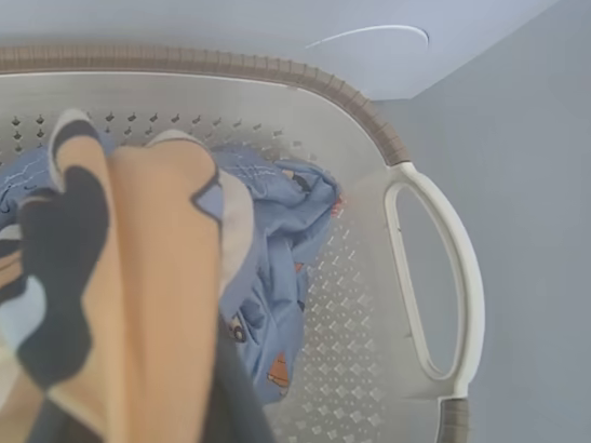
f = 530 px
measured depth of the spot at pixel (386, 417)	289 mm
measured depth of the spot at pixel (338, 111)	283 mm
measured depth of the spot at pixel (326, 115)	286 mm
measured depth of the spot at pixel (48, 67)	226 mm
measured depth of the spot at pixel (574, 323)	479 mm
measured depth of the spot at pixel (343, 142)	293 mm
